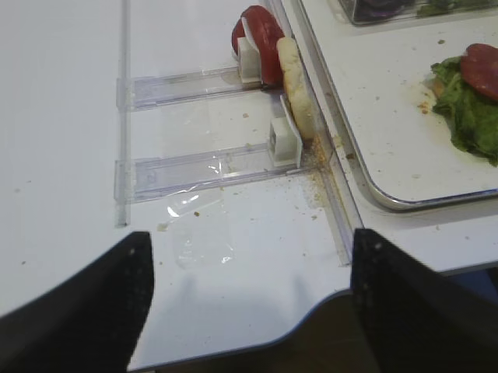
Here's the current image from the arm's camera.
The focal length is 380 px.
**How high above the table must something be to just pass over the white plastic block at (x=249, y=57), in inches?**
It reaches 1.8 in.

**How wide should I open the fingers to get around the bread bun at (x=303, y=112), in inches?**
That'd be about 0.6 in.

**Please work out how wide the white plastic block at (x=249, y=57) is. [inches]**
Probably around 0.8 in.

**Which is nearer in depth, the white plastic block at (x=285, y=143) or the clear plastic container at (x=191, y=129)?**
The white plastic block is closer.

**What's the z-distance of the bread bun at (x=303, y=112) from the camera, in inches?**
Roughly 10.9 in.

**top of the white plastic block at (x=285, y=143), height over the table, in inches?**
Its top is 1.8 in up.

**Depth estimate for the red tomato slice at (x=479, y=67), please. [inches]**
13.2 in, roughly.

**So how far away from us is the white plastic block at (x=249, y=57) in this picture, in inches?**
I'd say 13.9 in.

